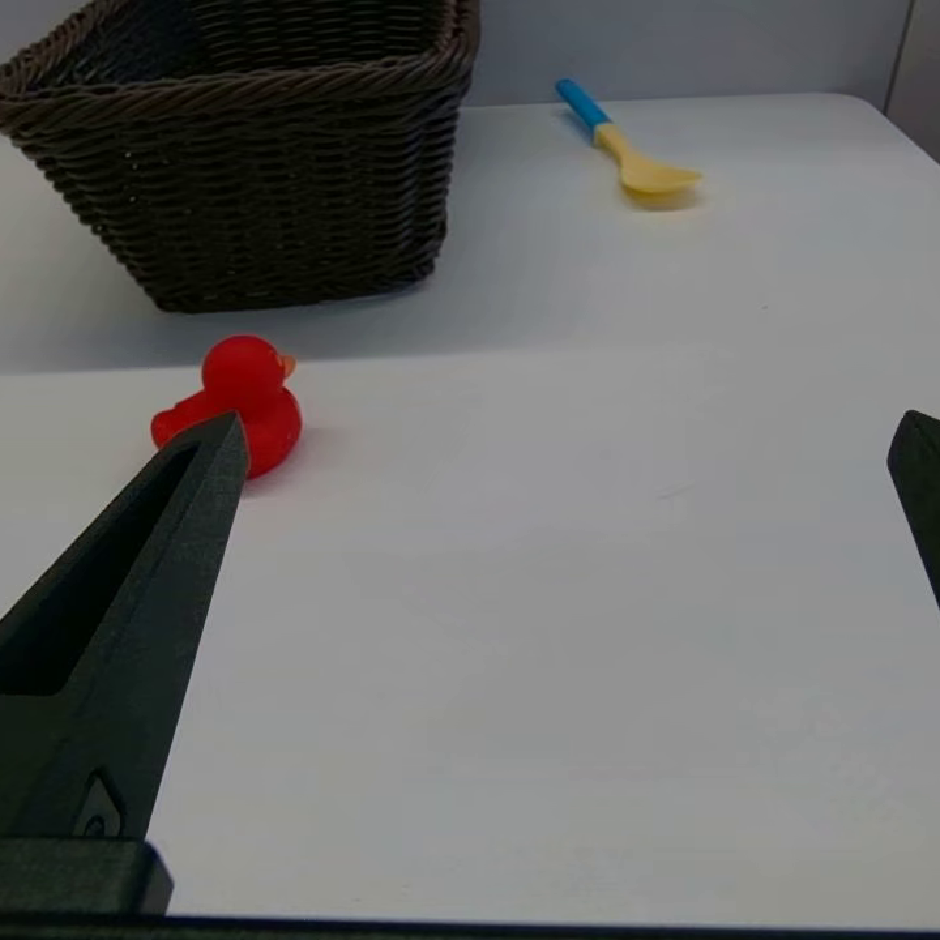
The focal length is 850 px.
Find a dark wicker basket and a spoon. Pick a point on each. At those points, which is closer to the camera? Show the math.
Dark wicker basket: pixel (239, 171), depth: about 32.1 cm
Spoon: pixel (656, 178), depth: about 46.4 cm
Compare the depths: 32.1 < 46.4
Closer to the camera: dark wicker basket
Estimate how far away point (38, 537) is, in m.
0.267
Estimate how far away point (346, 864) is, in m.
0.182
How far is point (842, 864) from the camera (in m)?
0.179
